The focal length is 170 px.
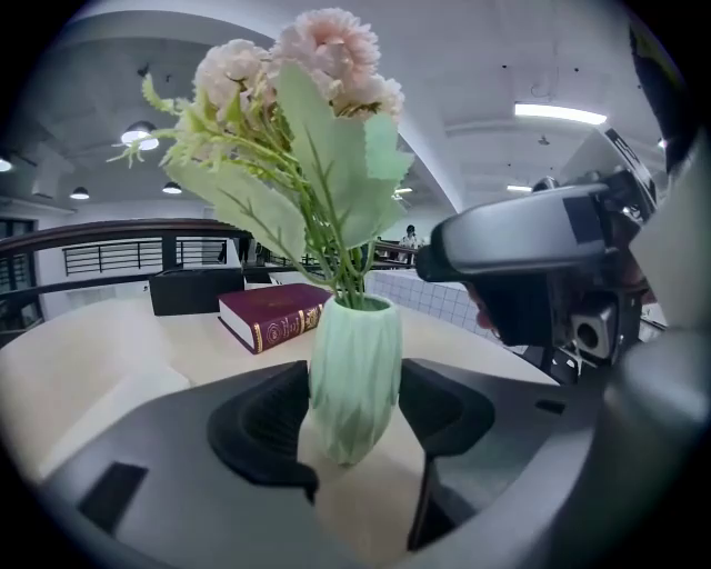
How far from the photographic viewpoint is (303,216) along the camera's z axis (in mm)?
65

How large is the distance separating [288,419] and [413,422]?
0.065m

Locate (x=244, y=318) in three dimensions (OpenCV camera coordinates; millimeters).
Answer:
(-155, 50, 206)

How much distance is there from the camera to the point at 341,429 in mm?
70

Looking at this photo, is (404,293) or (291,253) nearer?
(291,253)

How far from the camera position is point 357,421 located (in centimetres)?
6.8

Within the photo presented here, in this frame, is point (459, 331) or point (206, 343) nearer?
point (206, 343)

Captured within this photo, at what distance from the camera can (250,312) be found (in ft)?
0.739

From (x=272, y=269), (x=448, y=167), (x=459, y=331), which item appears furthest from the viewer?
(x=448, y=167)

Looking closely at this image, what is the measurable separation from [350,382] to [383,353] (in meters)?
0.019

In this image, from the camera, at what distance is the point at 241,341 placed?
21.7 cm

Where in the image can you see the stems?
(347, 266)

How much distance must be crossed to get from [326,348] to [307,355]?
17.5cm

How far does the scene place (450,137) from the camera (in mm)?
2309

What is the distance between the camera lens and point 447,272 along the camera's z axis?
6.2 centimetres

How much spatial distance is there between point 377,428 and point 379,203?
0.357ft

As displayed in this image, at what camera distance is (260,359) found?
0.192 meters

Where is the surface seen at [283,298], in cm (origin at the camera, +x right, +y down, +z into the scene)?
(-13.8, 3.1, 30.5)
